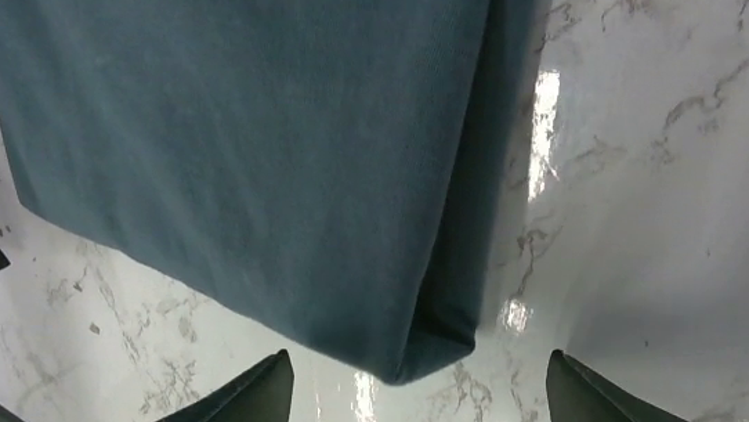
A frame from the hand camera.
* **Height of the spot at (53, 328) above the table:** 0.0 centimetres
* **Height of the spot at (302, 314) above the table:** 2.6 centimetres
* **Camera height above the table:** 13.5 centimetres
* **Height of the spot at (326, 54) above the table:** 2.1 centimetres
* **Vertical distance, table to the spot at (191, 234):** 2.4 centimetres
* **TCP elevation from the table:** 2.7 centimetres
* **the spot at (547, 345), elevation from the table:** 0.0 centimetres
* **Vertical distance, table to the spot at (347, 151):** 2.3 centimetres
